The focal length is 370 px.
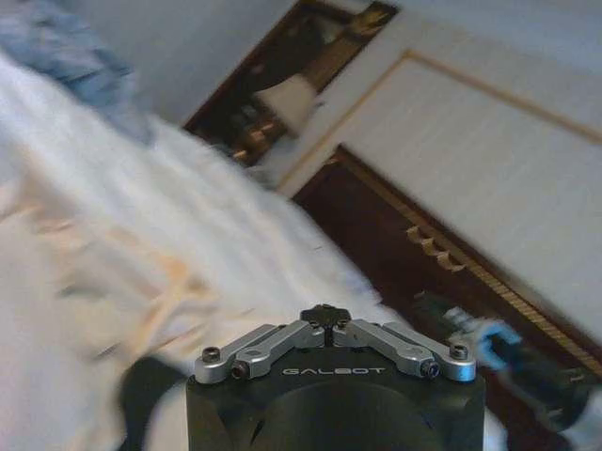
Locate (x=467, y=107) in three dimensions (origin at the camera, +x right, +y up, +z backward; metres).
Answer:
(0.986, 0.735, -2.203)

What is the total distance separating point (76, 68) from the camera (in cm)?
79.0

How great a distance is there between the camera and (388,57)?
2.666 m

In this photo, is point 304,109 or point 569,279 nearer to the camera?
point 569,279

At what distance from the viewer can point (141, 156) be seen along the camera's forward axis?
2.805 feet

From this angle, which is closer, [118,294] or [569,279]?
[118,294]

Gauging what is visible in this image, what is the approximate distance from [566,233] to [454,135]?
2.655 feet

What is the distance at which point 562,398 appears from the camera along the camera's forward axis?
0.368m

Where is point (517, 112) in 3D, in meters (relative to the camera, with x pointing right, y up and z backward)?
(1.194, 0.657, -2.043)

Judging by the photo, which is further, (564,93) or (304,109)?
(304,109)

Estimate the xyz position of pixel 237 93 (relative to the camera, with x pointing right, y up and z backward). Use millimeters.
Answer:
(-634, 1331, -3590)

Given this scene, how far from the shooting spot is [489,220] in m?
1.900

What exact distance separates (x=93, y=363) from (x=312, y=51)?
3789 mm

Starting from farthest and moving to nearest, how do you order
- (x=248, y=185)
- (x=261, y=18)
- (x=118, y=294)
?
(x=261, y=18), (x=248, y=185), (x=118, y=294)

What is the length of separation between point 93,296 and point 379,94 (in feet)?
8.356

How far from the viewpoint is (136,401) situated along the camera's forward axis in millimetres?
297

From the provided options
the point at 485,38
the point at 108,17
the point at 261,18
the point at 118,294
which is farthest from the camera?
the point at 261,18

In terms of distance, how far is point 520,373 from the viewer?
0.384m

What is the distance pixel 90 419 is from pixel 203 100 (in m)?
3.785

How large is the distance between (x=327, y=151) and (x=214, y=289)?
6.955 ft

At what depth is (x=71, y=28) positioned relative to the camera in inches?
35.61

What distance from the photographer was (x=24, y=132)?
1.592 feet

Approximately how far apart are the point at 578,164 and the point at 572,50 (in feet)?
2.324
